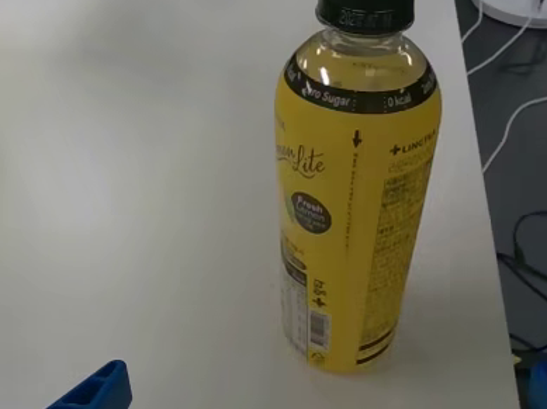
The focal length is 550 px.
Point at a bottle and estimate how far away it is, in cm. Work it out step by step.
Position in the image: (352, 189)
Edge pixels: (276, 152), (433, 152)
Size in pixels = 433 − 276 = 157 px
Physical size ≈ 5.9 cm
Depth = focal length × physical size ÷ size in pixels = 550 × 5.9 ÷ 157 = 20.7 cm
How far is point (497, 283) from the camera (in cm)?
34.2
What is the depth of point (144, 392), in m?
0.28
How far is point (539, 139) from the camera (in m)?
1.69
